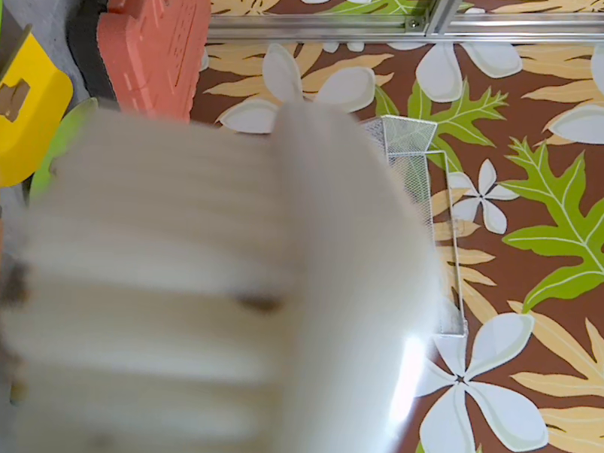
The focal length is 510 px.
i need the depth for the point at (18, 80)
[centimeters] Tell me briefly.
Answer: Looks like 27.8 centimetres.
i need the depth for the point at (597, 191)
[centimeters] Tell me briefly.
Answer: Looks like 82.3 centimetres.
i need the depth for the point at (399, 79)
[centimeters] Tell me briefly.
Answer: Looks like 85.8 centimetres.
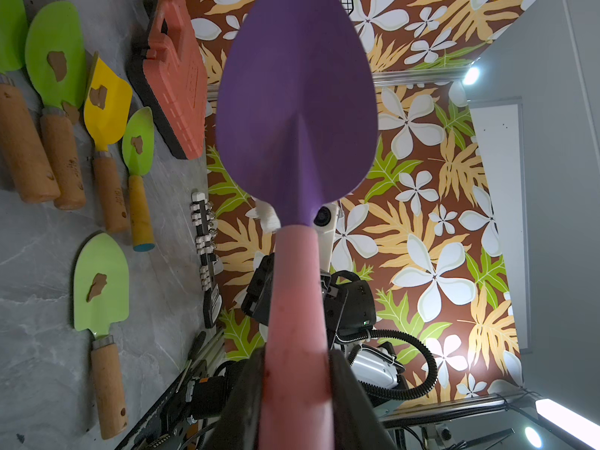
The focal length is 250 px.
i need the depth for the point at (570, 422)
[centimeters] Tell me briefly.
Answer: Looks like 64.5 centimetres.
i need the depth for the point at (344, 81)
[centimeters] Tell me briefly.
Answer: Looks like 10.9 centimetres.
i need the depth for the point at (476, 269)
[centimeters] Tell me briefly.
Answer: Looks like 84.1 centimetres.
